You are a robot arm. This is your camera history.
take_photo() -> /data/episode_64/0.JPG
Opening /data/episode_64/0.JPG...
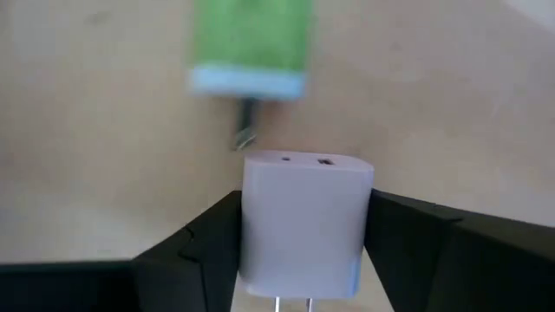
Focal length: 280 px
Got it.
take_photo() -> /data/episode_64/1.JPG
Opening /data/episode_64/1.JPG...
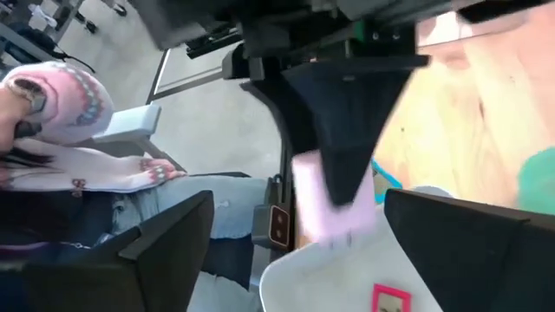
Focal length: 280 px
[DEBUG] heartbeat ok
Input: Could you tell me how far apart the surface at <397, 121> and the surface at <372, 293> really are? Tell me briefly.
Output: Just about 8.4 inches.
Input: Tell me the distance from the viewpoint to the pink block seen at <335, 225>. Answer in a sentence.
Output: The camera is 6.2 inches from the pink block seen at <335, 225>.
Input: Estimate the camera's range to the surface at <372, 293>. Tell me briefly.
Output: It's about 11.7 inches away.
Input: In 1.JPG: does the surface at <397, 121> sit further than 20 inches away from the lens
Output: nope
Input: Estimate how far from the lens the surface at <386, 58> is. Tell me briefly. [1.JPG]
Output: Roughly 4.4 inches.
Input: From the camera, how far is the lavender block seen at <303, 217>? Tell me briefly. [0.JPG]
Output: It's 3.4 inches away.
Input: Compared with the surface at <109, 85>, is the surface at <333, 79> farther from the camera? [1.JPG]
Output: nope
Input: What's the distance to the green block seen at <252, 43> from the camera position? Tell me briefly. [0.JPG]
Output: It's roughly 3.0 inches from the lens.
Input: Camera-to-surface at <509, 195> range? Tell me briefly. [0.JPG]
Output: Approximately 4.9 inches.
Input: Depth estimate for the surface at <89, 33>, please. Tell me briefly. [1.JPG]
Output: 151.9 inches.
